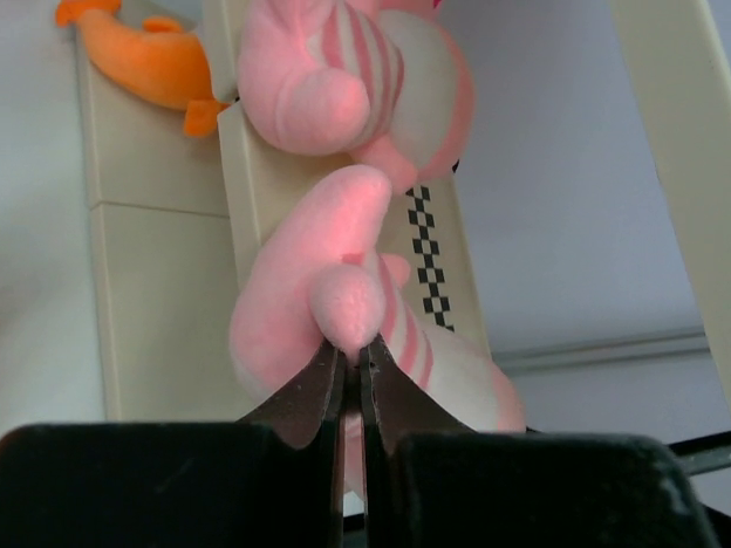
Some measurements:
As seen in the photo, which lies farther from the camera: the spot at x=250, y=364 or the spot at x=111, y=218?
spot at x=111, y=218
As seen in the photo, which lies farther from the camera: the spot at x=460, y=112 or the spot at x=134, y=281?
spot at x=134, y=281
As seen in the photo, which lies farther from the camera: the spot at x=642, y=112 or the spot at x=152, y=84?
spot at x=152, y=84
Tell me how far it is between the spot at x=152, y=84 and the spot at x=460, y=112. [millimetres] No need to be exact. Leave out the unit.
283
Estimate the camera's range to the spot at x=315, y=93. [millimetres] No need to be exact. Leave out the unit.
213
